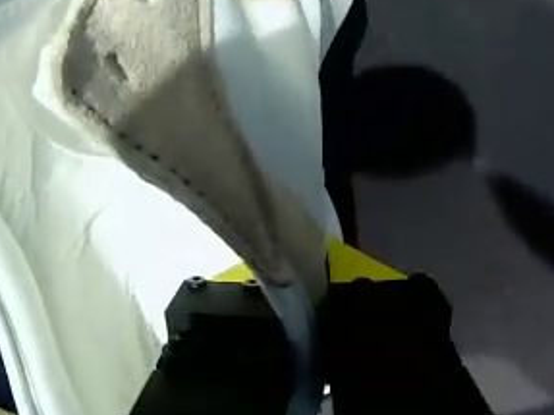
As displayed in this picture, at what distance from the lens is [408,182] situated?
0.200m

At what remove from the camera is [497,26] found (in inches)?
6.50

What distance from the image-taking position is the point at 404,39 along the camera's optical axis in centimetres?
17.9

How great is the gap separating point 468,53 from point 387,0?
0.159ft

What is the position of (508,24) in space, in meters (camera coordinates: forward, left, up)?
(0.163, -0.115, 0.084)

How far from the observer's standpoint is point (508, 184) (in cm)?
18.7

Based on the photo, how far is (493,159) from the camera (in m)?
0.185

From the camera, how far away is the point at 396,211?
0.206 meters

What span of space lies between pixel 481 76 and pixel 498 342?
15.8 cm

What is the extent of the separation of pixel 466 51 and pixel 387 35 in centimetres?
4.1

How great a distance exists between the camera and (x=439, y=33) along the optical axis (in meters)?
0.174

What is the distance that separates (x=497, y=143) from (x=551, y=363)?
0.515ft

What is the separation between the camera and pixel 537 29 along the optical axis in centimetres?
16.0

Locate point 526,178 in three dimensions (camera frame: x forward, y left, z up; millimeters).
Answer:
(184, -127, 8)

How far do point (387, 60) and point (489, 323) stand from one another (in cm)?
16.2

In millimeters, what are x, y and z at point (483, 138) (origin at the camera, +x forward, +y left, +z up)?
(184, -102, 30)

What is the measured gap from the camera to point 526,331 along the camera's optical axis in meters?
0.208

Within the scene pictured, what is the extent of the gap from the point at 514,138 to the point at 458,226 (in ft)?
0.177
